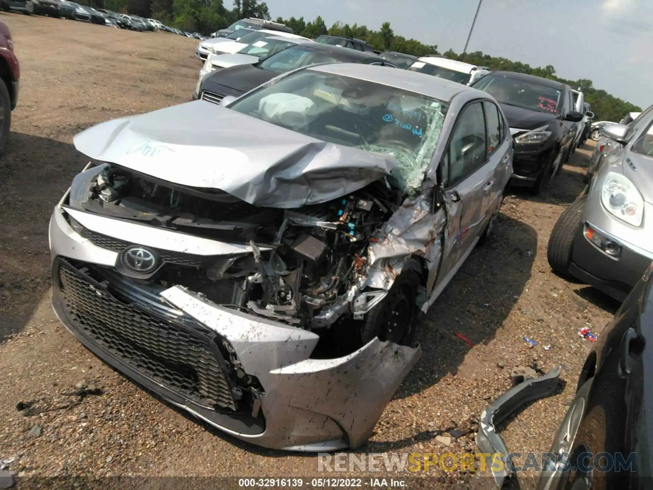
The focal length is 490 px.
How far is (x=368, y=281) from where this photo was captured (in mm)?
2541

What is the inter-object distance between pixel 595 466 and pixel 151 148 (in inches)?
93.1

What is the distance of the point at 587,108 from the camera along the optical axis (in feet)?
46.2

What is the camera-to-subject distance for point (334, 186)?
106 inches

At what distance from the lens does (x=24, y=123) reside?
6297 mm

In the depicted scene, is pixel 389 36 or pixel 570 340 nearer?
pixel 570 340

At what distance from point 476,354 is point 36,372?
109 inches

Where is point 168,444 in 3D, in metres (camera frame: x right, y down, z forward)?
(-0.76, 0.96, 2.36)

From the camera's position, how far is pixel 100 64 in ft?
37.6

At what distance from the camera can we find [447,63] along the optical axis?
11.9m

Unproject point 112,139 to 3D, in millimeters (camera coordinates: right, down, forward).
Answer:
(-1199, -591, 2748)

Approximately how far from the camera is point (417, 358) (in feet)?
9.11

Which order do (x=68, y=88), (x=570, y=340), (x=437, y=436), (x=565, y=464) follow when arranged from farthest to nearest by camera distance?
(x=68, y=88) → (x=570, y=340) → (x=437, y=436) → (x=565, y=464)

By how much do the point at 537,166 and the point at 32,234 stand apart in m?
6.48

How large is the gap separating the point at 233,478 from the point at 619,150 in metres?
4.81

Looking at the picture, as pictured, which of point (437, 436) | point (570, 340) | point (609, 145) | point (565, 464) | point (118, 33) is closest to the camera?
point (565, 464)

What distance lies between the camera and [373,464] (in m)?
2.45

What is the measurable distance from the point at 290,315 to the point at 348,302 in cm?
33

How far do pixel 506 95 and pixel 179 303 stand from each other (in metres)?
7.57

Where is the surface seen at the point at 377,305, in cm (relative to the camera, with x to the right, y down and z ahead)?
(26, 31, 254)

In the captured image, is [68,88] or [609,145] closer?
[609,145]

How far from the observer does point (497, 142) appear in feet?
15.0

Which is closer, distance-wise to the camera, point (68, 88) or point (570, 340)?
point (570, 340)
